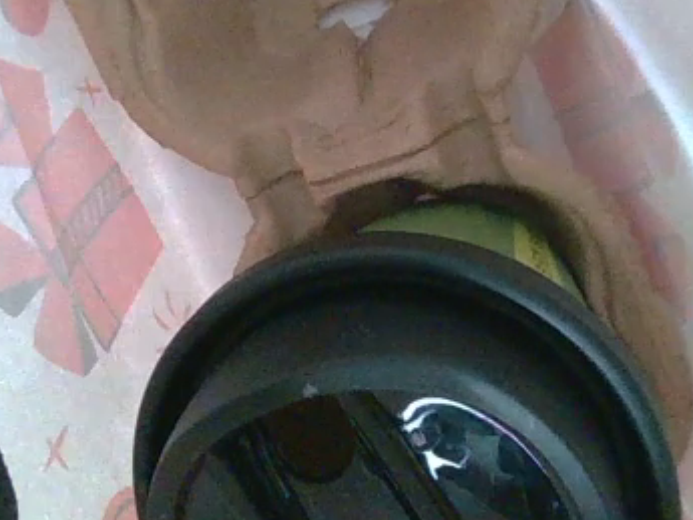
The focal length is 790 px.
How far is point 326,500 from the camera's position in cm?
11.5

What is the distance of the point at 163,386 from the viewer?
126mm

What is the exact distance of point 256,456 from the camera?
115mm

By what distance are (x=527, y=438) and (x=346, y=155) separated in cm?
10.2

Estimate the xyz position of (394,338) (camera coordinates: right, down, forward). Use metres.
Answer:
(0.007, 0.010, 0.107)

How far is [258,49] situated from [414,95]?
0.041 metres

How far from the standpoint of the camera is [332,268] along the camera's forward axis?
117 mm

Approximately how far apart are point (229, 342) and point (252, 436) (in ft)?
0.052

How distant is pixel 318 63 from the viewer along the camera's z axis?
0.629ft

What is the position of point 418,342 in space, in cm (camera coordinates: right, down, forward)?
(1.0, 1.1, 10.7)

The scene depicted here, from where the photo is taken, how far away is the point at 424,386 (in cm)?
10.2

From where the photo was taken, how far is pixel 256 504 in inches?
4.61

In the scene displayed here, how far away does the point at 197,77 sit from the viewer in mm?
186

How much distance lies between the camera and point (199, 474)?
11.5 centimetres

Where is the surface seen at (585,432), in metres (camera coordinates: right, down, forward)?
(0.033, 0.023, 0.109)

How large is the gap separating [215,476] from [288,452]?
1.1 cm
